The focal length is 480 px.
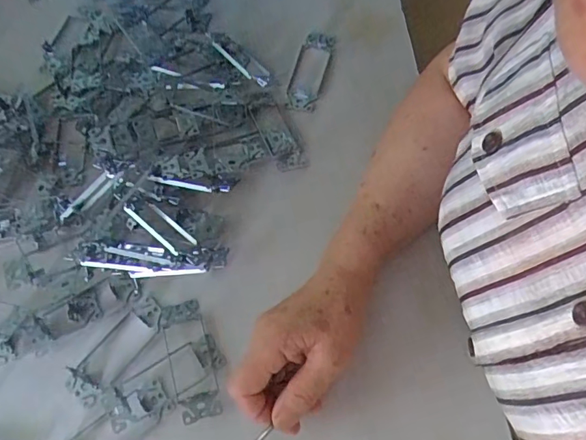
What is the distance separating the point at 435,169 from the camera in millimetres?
413

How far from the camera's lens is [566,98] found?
251 mm

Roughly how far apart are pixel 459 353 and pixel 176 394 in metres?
0.248

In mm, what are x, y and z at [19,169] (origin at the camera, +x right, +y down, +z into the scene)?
(-293, -54, 510)

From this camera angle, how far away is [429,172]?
0.413m

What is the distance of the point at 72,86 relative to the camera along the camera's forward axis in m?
0.541

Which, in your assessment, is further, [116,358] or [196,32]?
[196,32]

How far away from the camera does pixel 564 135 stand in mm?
249

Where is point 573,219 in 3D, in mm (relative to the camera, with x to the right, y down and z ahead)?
(147, -1, 250)

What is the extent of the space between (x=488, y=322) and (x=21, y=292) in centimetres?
40.1

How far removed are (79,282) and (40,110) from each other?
0.227 metres

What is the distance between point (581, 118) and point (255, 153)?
0.310 meters

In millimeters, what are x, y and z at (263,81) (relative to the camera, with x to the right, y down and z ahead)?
(-33, -155, 529)

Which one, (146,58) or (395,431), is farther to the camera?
(146,58)

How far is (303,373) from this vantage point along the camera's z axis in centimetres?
35.7

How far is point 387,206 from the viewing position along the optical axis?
1.352 ft

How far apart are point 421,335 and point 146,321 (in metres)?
0.250

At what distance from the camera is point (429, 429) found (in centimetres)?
40.3

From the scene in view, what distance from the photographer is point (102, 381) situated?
0.425m

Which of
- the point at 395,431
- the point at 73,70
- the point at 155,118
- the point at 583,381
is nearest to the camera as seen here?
the point at 583,381

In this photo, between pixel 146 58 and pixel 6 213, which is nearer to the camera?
pixel 6 213

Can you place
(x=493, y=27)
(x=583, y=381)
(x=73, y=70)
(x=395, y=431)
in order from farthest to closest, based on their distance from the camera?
1. (x=73, y=70)
2. (x=395, y=431)
3. (x=493, y=27)
4. (x=583, y=381)

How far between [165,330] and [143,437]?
0.089 meters
